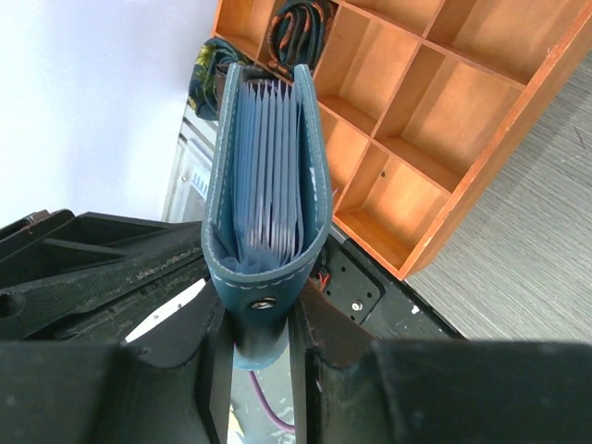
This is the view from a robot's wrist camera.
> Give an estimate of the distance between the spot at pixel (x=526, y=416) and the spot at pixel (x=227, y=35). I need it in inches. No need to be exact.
Approximately 20 inches.
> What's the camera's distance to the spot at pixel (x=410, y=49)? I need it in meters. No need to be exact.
Looks like 0.35 meters.
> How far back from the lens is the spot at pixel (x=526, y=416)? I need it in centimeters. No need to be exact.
The spot at pixel (x=526, y=416) sits about 3 centimeters away.
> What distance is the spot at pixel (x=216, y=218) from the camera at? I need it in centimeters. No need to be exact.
Roughly 9 centimeters.
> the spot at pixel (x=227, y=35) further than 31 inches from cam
nope
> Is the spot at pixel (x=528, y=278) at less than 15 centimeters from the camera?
nope
